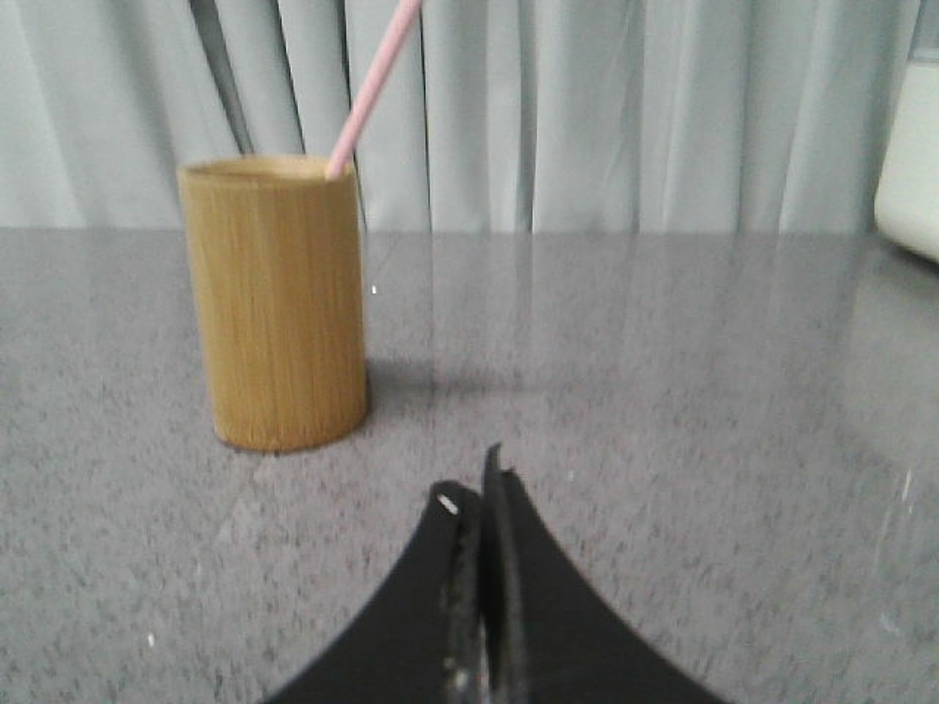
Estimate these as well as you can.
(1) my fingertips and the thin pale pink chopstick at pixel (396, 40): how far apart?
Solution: 254 millimeters.
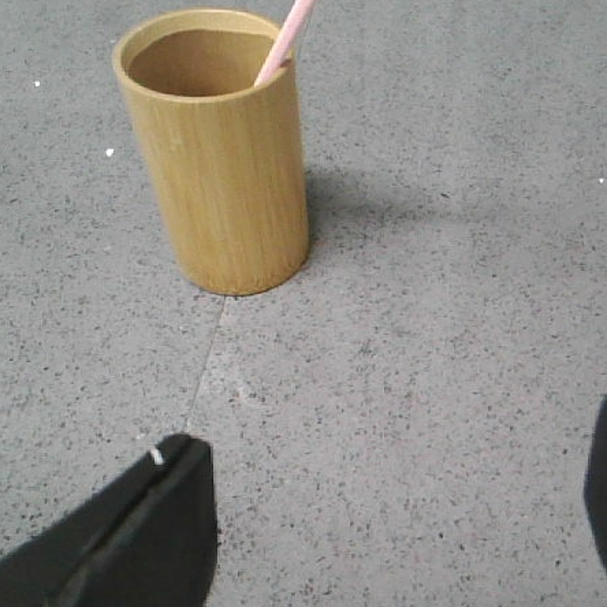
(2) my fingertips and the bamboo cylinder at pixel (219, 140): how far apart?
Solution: 227 millimeters.
